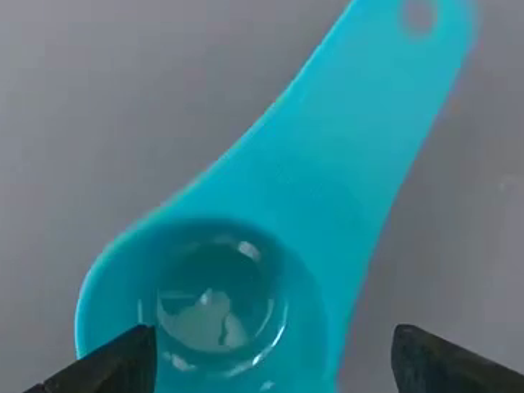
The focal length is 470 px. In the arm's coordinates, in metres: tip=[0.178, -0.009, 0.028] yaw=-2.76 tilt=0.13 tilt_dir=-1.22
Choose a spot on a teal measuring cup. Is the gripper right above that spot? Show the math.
Teal measuring cup: pixel (234, 270)
Going straight down, the gripper lands at: (272, 326)
Error right in the picture ~ -0.010 m
Error up in the picture ~ 0.014 m
Picture right, in the arm's axes = (cos(yaw), sin(yaw)) = (cos(-2.76), sin(-2.76)) = (-0.928, -0.372)
Picture up, in the arm's axes = (-sin(yaw), cos(yaw)) = (0.372, -0.928)
Move = error right * picture right + error up * picture up = -0.010 * (-0.928, -0.372) + 0.014 * (0.372, -0.928) = (0.014, -0.009) m
New position = tip + move = (0.178, -0.009) + (0.014, -0.009) = (0.192, -0.018) m
Distance to move = sqrt(0.014**2 + (-0.009)**2) = 0.017 m
Lined up (within 0.02 m)? 0.017 < 0.02, so yes
